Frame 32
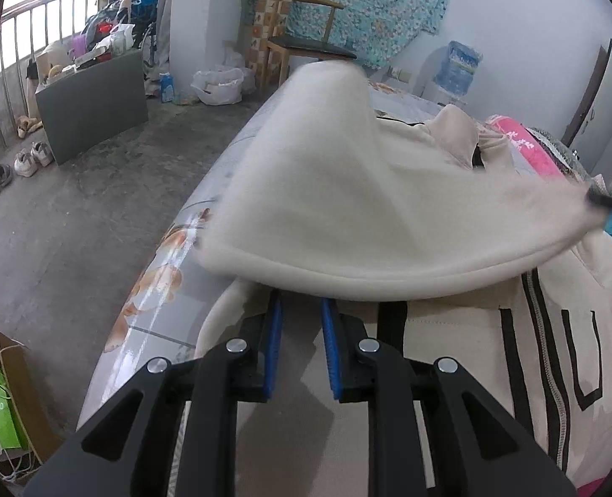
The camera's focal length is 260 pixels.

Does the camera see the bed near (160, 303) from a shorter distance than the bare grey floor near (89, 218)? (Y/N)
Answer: Y
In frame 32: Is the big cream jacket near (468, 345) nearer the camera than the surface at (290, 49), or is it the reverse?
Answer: Looks like the big cream jacket near (468, 345).
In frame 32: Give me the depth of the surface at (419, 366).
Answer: Roughly 7.3 centimeters from the viewpoint.
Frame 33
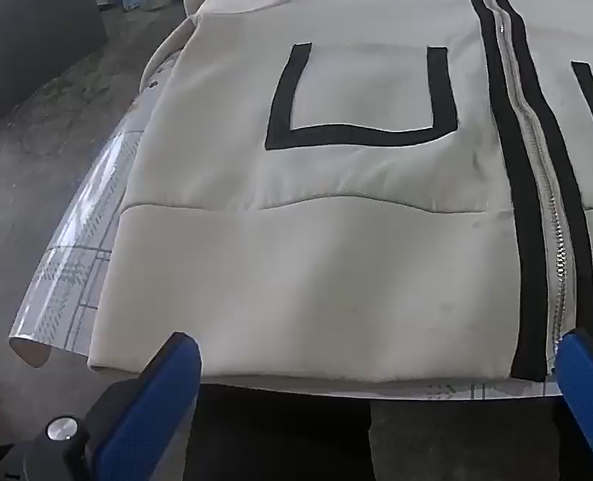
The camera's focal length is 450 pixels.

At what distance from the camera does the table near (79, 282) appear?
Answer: I'd say 23.1 centimeters.
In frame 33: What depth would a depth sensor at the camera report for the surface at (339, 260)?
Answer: I'd estimate 20.1 centimeters.
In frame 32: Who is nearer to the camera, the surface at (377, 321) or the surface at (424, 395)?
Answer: That would be the surface at (424, 395).
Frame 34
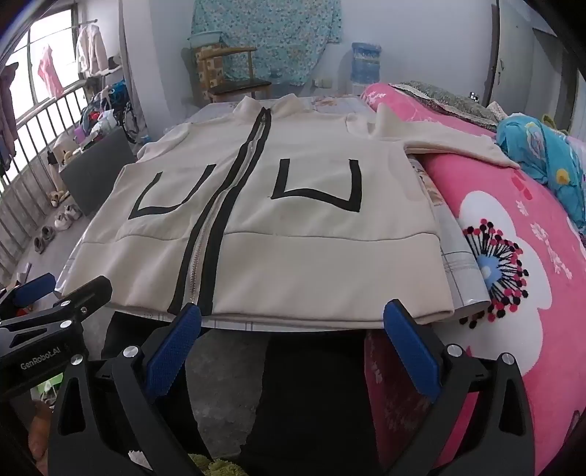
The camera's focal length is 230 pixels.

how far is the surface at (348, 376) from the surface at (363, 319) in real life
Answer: About 9.2 centimeters, straight-line.
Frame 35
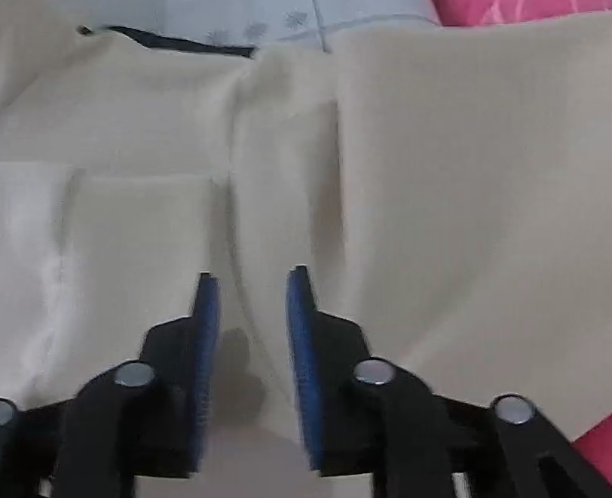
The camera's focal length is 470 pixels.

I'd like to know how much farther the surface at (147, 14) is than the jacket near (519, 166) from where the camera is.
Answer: Close to 9.7 centimeters.
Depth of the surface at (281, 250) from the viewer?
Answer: Its depth is about 17.6 centimeters.
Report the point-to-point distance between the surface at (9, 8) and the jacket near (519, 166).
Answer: Looks like 27.5 centimeters.
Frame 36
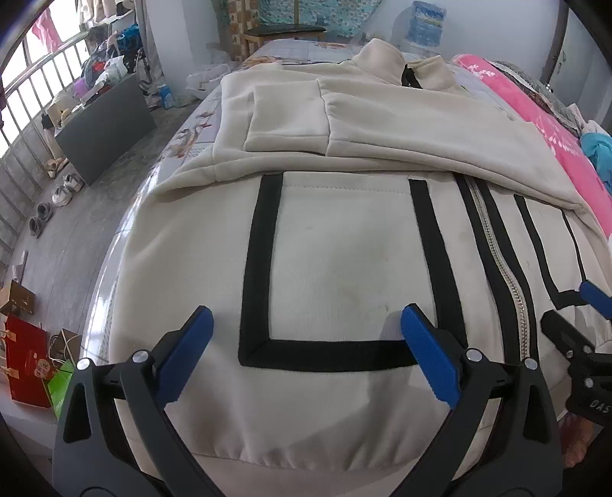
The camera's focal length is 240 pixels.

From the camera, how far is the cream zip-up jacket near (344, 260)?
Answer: Approximately 12.7 centimeters.
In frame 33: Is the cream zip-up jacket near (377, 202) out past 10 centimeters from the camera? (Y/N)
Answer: Y
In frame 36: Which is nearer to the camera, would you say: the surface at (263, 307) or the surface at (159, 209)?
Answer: That's the surface at (263, 307).
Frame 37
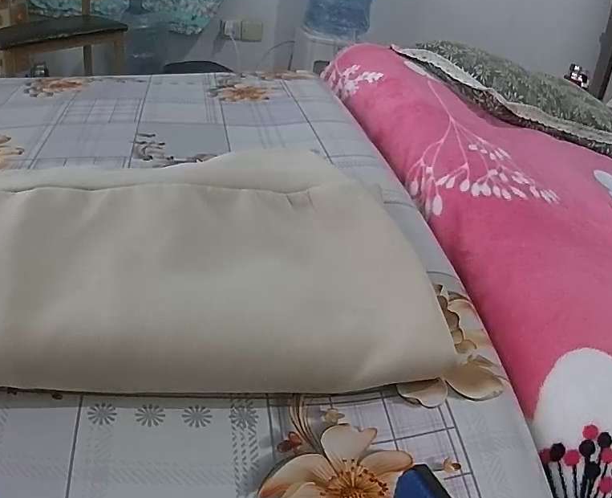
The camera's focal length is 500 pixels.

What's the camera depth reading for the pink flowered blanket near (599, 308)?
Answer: 33.9 centimeters.
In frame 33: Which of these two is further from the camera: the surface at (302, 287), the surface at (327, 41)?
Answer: The surface at (327, 41) is the more distant one.
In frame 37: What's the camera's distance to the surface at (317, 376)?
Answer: Its depth is about 25.3 centimeters.
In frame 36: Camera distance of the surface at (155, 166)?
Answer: Looks like 18.3 centimeters.
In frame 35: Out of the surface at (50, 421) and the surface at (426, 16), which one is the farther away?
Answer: The surface at (426, 16) is the more distant one.
